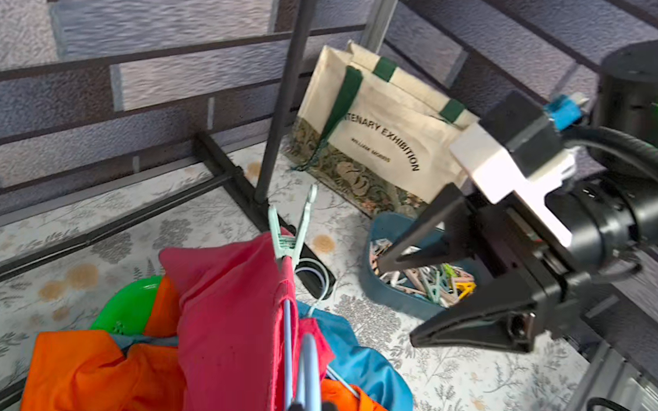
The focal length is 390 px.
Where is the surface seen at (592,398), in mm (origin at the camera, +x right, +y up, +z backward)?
(438, -301, -692)

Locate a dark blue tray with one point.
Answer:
[370,281]

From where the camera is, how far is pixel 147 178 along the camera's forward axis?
27.85 inches

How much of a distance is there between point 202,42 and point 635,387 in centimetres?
94.4

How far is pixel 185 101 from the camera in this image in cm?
69.9

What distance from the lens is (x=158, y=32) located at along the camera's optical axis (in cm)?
58.0

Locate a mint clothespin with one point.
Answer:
(288, 249)

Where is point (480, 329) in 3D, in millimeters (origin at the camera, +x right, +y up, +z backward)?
(98, -75, -265)

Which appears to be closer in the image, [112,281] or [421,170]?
[112,281]

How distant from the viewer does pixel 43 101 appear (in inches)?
20.76

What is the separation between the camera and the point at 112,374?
40.3 cm

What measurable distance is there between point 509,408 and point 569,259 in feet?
1.633

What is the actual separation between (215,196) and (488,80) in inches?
22.14

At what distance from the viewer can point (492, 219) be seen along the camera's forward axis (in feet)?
0.892

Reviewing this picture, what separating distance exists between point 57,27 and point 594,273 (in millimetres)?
617

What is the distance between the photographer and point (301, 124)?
79.9 cm

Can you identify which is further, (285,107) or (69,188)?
(69,188)

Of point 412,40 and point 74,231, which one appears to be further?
point 412,40

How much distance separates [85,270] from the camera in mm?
555
